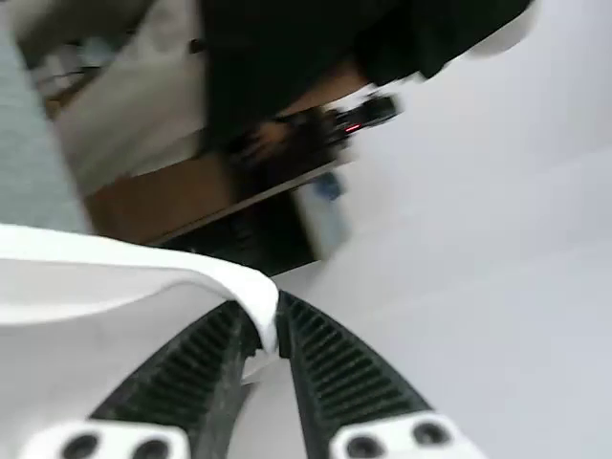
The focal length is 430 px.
From where the picture was taken, point <355, 350> is about 99 mm away.
From where the picture was taken, point <60, 185> is about 541 mm away.
From where the picture was taken, point <555, 22> is about 1487 mm away.
From where the picture was taken, point <599, 235> is about 1123 mm away.
